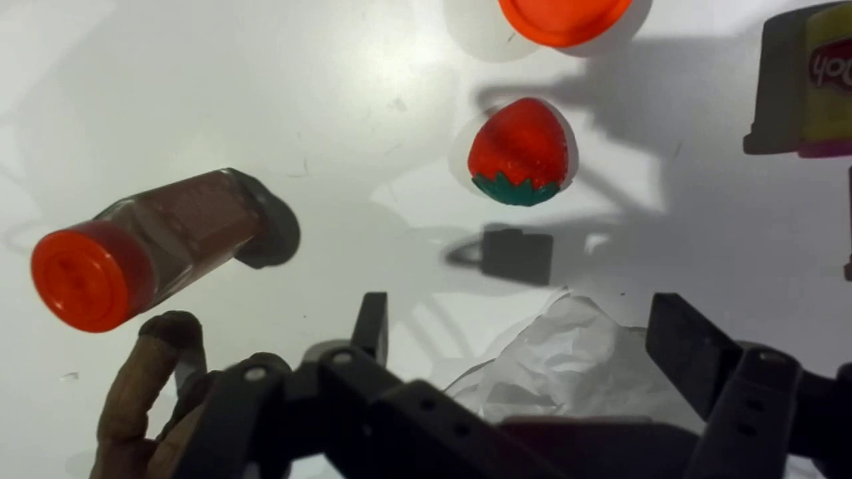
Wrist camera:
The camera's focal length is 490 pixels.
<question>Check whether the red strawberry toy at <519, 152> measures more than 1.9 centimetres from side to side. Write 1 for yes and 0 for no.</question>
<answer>1</answer>
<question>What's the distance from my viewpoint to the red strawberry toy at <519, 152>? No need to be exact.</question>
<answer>~8 inches</answer>
